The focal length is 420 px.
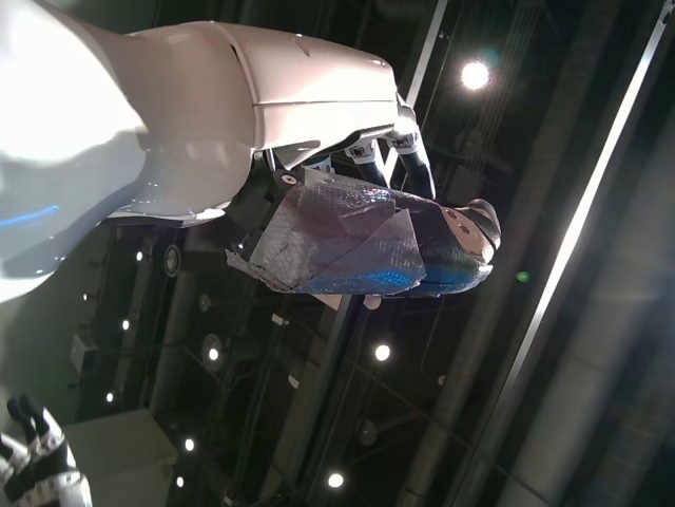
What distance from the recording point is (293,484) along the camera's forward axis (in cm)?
82.6
